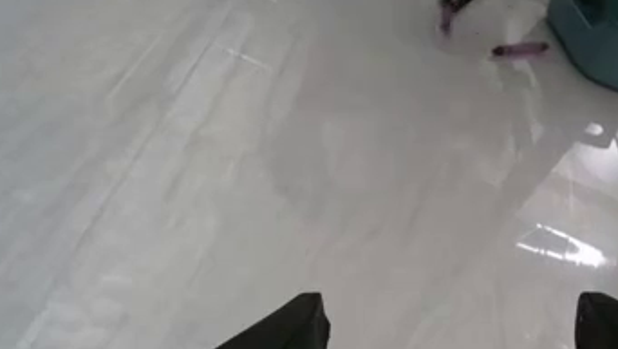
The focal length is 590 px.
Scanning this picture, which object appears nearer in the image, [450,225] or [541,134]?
[450,225]

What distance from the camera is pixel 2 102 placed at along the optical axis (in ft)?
0.947

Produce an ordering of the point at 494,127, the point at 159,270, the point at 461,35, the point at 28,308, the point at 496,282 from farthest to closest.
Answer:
the point at 461,35 > the point at 494,127 > the point at 496,282 > the point at 159,270 > the point at 28,308

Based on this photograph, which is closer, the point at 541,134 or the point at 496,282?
the point at 496,282

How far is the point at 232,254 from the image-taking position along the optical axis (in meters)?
0.270

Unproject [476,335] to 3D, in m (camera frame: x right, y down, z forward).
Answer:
(0.084, 0.081, 0.282)

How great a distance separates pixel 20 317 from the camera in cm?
22.0

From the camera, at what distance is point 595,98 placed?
0.545m

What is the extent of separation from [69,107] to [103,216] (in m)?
0.068

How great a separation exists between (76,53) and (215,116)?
0.076 meters

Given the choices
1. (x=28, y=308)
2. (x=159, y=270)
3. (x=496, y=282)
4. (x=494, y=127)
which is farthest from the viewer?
(x=494, y=127)

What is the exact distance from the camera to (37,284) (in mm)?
231

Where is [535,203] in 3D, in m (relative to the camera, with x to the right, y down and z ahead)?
(0.156, 0.019, 0.384)

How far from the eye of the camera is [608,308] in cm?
8.8

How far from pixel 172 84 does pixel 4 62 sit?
7.7 cm

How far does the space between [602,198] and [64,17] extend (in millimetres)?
376

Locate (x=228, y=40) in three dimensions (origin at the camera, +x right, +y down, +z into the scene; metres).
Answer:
(-0.048, -0.083, 0.387)

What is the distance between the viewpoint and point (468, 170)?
382 millimetres

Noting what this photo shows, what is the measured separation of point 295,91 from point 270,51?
3.9 centimetres

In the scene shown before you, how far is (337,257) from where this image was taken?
0.289 metres

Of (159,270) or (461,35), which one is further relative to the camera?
(461,35)

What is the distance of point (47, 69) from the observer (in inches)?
12.36

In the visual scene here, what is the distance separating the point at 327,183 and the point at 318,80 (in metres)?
0.094
